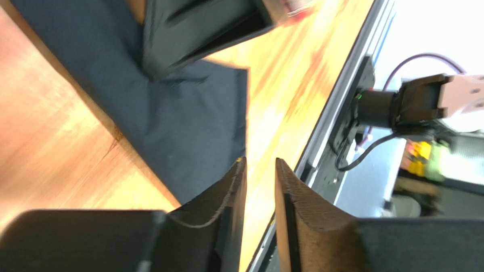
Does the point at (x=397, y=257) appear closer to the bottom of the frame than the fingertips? yes
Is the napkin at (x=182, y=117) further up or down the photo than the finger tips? up
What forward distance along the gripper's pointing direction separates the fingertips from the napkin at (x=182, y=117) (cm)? about 5 cm
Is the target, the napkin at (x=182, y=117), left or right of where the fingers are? left
